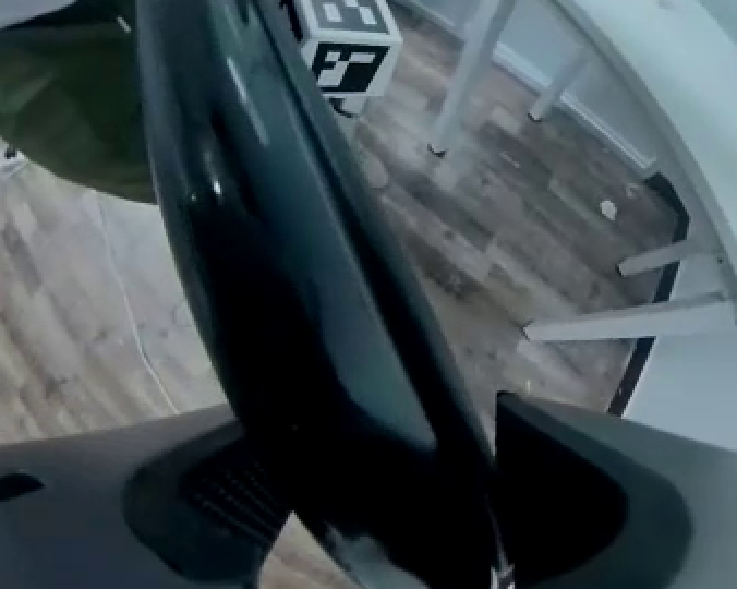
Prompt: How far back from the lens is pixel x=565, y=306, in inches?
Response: Approximately 41.0 in.

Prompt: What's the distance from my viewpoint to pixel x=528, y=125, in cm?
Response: I'd estimate 113.1 cm.

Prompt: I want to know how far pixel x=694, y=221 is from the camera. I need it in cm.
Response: About 34.5 cm from the camera.

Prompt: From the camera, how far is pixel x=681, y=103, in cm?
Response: About 30.0 cm from the camera.

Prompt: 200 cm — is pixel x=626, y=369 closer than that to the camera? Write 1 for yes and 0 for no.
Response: 1

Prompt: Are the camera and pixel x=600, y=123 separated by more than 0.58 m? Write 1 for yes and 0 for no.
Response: 1

